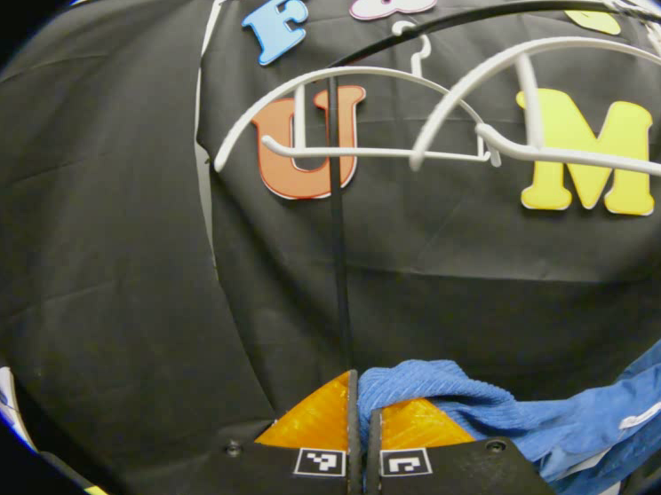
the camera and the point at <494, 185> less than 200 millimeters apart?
No.
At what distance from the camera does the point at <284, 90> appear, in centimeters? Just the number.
15.6
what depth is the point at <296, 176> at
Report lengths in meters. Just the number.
0.642
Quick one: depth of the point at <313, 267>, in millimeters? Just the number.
694
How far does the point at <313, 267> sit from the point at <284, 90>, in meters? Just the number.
0.564
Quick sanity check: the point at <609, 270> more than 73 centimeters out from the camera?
No.
